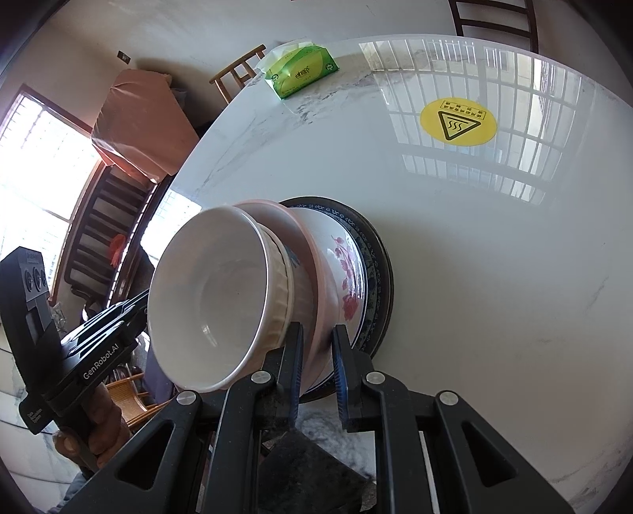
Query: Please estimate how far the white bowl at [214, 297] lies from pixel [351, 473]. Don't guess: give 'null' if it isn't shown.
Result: 19.6 centimetres
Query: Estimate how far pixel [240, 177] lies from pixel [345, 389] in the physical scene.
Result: 37.1 centimetres
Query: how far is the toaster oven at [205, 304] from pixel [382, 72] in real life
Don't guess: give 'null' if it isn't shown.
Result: null
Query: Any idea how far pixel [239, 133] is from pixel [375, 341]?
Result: 47.0 centimetres
